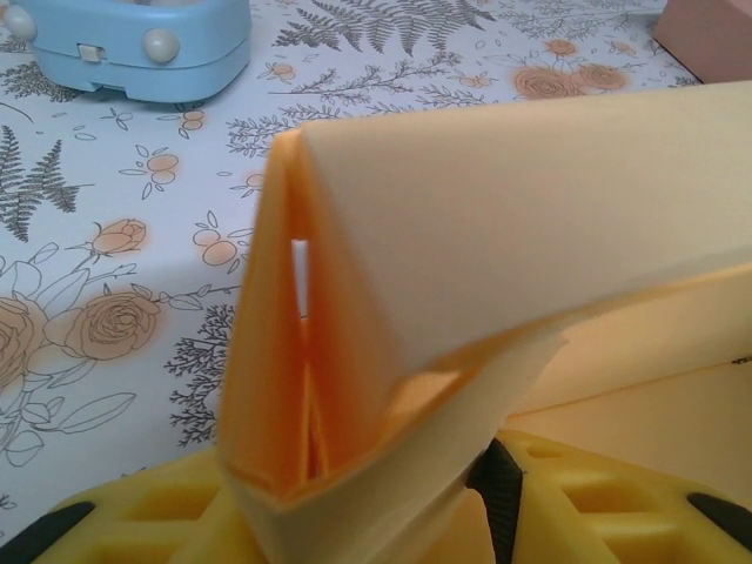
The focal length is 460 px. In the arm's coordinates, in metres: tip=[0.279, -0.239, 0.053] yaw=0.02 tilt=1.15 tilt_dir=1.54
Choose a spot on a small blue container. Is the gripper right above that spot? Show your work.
Small blue container: at (173, 52)
Going straight down, the gripper lands at: (373, 501)
Error right in the picture ~ -0.089 m
Error up in the picture ~ 0.164 m
Picture right, in the arm's axes = (cos(yaw), sin(yaw)) = (cos(0.02), sin(0.02)) = (1.000, 0.020)
Picture up, in the arm's axes = (-sin(yaw), cos(yaw)) = (-0.020, 1.000)
Move = error right * picture right + error up * picture up = -0.089 * (1.000, 0.020) + 0.164 * (-0.020, 1.000) = (-0.092, 0.162) m
Target = tip + move = (0.279, -0.239) + (-0.092, 0.162) = (0.187, -0.077) m
Distance to move = sqrt((-0.092)**2 + 0.162**2) = 0.186 m
Lined up (within 0.02 m)? 0.186 >= 0.02, so no
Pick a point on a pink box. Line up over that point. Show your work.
Pink box: at (706, 34)
Going straight down, the gripper lands at: (373, 501)
Error right in the picture ~ 0.201 m
Error up in the picture ~ 0.261 m
Picture right, in the arm's axes = (cos(yaw), sin(yaw)) = (cos(0.02), sin(0.02)) = (1.000, 0.020)
Picture up, in the arm's axes = (-sin(yaw), cos(yaw)) = (-0.020, 1.000)
Move = error right * picture right + error up * picture up = 0.201 * (1.000, 0.020) + 0.261 * (-0.020, 1.000) = (0.196, 0.265) m
Target = tip + move = (0.279, -0.239) + (0.196, 0.265) = (0.475, 0.026) m
Distance to move = sqrt(0.196**2 + 0.265**2) = 0.330 m
Lined up before the move (within 0.02 m)? 0.330 >= 0.02, so no
